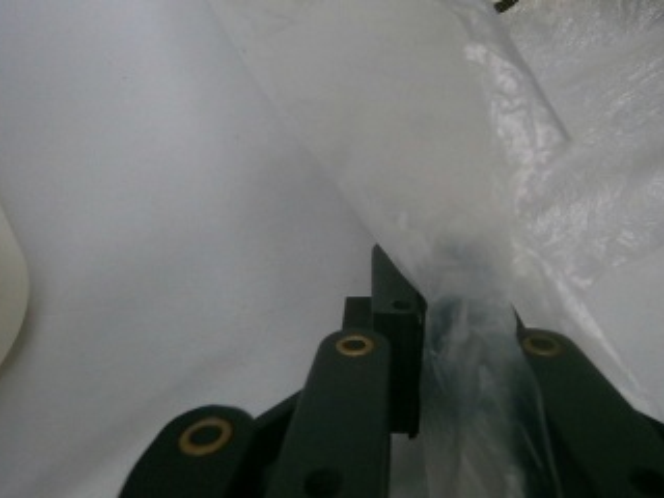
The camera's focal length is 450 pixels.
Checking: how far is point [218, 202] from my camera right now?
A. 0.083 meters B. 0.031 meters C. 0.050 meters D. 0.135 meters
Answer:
D. 0.135 meters
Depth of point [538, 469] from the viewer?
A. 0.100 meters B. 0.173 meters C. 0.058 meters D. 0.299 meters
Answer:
C. 0.058 meters
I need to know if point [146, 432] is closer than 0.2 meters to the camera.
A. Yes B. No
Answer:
A. Yes
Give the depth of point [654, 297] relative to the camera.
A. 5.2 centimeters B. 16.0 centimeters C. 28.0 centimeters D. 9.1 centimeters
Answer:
D. 9.1 centimeters
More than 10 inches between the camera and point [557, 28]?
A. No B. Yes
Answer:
A. No
